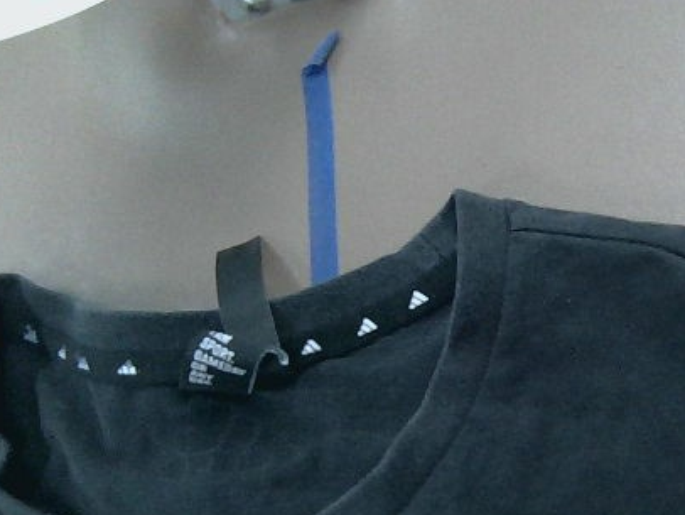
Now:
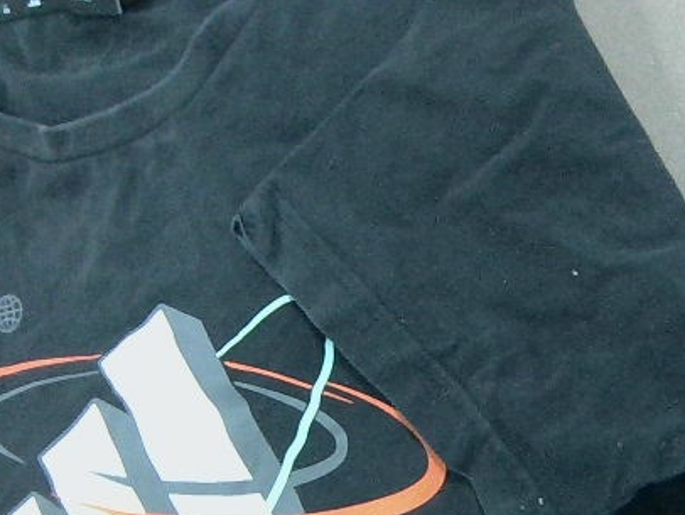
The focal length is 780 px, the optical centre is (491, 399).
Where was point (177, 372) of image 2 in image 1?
out of view
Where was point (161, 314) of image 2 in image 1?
out of view
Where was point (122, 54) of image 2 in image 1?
[246, 453]
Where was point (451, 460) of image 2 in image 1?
out of view
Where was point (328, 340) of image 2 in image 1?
out of view
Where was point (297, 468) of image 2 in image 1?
out of view
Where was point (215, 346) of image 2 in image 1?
out of view
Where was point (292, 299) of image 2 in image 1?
out of view
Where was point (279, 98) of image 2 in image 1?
out of view
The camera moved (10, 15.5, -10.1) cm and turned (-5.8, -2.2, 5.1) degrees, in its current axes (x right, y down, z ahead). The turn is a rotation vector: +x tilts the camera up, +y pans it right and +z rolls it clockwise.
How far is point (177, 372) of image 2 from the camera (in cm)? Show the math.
Same point in image 1: out of view, so can't triangulate
Depth ≈ 32.5 cm
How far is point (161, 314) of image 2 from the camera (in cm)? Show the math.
Same point in image 1: out of view, so can't triangulate
Depth ≈ 33.0 cm
